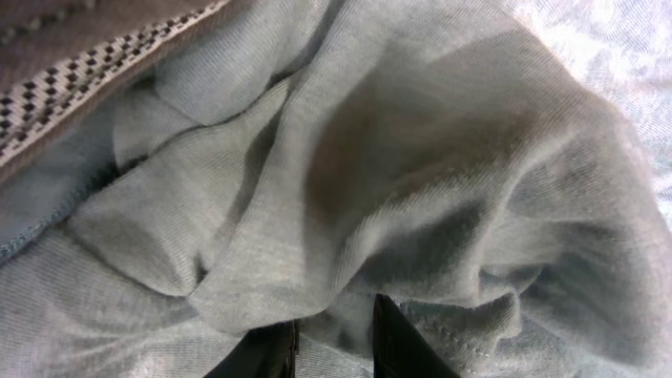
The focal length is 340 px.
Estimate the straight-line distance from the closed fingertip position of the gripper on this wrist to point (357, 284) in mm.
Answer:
11

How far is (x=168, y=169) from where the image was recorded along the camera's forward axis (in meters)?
0.077

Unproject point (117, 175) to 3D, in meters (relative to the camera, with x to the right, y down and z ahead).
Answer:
(-0.053, -0.003, 0.081)

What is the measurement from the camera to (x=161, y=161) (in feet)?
0.252

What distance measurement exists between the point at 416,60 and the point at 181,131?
61mm

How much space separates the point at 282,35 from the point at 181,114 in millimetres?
30

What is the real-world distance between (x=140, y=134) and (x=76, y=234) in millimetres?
28

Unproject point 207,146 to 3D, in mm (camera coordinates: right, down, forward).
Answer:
(-30, -10, 79)

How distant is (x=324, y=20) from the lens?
0.082 m

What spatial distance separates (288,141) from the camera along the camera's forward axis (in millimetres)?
83

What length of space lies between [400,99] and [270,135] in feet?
0.113

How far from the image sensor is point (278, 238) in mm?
84

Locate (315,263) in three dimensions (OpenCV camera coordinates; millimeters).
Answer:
(-5, 19, 87)

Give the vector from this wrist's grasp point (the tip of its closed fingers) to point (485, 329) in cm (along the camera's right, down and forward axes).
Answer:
(4.4, 0.7, 0.4)

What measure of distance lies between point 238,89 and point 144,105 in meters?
0.022

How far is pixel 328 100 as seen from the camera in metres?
0.085

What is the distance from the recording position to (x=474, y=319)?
0.100 meters

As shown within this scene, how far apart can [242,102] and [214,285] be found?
1.71 inches

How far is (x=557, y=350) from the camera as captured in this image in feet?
0.357

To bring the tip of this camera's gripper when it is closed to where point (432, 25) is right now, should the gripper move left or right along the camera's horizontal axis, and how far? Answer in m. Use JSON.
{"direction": "right", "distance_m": 0.025}

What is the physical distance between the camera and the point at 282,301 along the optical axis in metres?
0.083
